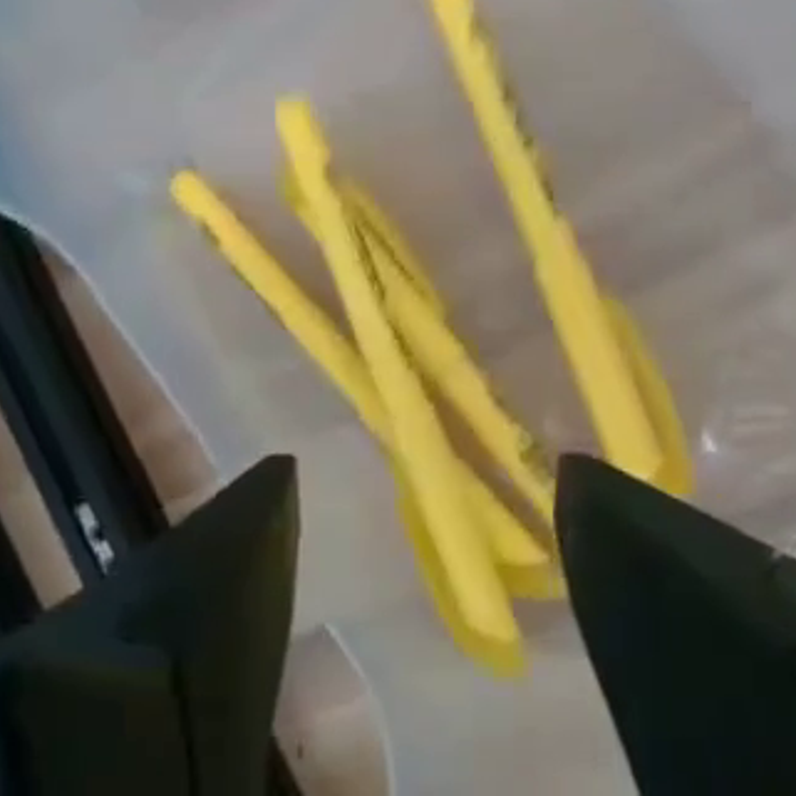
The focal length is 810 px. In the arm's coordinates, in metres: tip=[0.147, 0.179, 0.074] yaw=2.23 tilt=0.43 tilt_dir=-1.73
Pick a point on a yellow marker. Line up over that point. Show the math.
Yellow marker: at (422, 452)
Spot straight below the gripper: (507, 429)
Offset right in the picture ≈ -0.015 m
Offset up in the picture ≈ -0.003 m
Picture right, in the arm's axes = (cos(yaw), sin(yaw)) = (cos(2.23), sin(2.23)) = (-0.612, 0.790)
Picture up, in the arm's axes = (-sin(yaw), cos(yaw)) = (-0.790, -0.612)
Move = offset right × picture right + offset up × picture up = -0.015 × (-0.612, 0.790) + (-0.003) × (-0.790, -0.612) = (0.012, -0.010) m
New position = tip + move = (0.147, 0.179) + (0.012, -0.010) = (0.159, 0.169) m
Distance to move = √(0.012² + (-0.010)²) = 0.016 m
Lined up before the move (within 0.02 m)? 0.016 < 0.02, so yes
